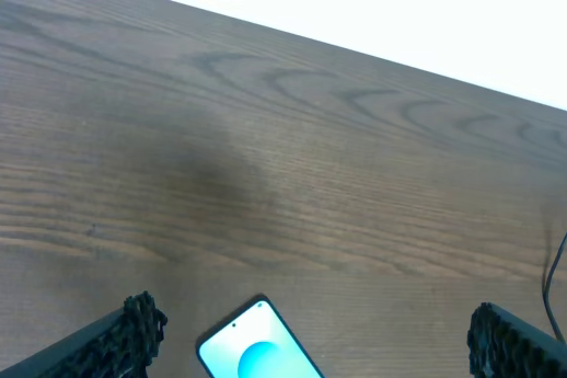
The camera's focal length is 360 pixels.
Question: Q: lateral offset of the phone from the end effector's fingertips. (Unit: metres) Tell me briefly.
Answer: About 0.049 m to the left.

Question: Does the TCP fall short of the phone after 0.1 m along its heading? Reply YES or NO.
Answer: YES

